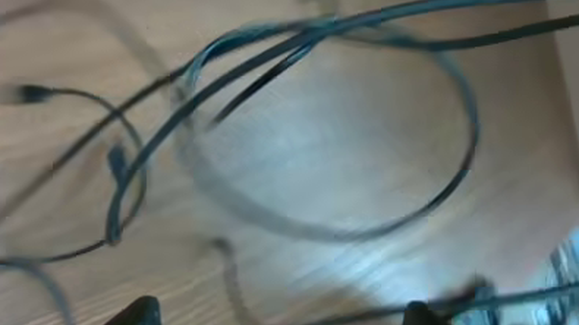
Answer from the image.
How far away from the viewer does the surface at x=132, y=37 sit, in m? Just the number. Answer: 0.409
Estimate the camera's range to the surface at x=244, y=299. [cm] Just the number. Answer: 45.7
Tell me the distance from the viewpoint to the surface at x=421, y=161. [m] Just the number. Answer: 0.619
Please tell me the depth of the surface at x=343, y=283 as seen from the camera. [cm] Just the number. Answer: 53.1
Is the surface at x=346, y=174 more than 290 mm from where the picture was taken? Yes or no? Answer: Yes
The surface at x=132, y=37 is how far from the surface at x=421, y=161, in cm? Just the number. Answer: 38.7
